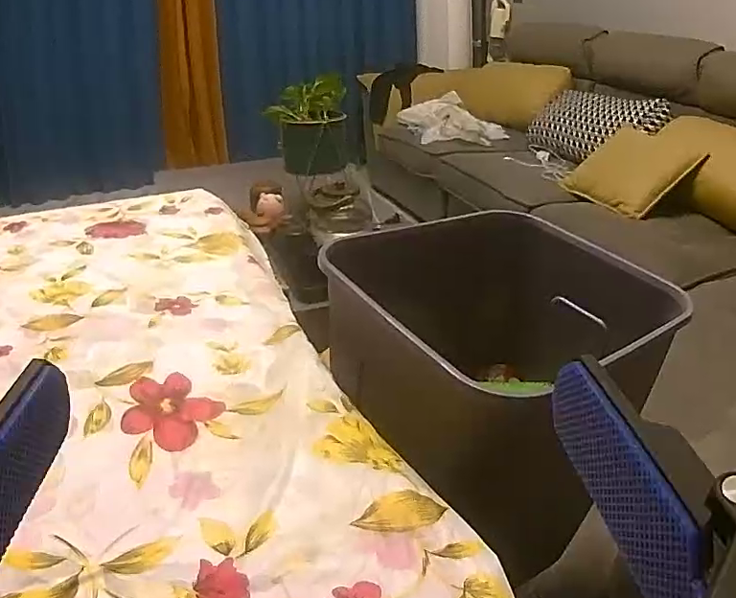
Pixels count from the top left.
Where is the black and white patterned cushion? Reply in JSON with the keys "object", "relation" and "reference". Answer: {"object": "black and white patterned cushion", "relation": "on", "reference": "sofa"}
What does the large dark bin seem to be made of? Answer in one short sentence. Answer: It seems to be made of plastic.
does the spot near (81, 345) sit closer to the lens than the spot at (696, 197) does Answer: yes
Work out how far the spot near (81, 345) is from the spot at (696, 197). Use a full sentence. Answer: The Euclidean distance from the spot near (81, 345) to the spot at (696, 197) measures 6 feet.
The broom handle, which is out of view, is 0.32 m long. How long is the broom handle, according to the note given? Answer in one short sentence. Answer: The broom handle is 0.32 m long.
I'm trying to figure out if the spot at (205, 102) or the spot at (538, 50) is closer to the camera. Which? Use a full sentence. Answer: Comparing how far the spot at (205, 102) and the spot at (538, 50) are from the camera, the nearer is the spot at (538, 50).
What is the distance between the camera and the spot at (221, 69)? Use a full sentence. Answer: Along the camera's viewing axis, the spot at (221, 69) is 10 feet out.
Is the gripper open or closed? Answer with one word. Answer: Open
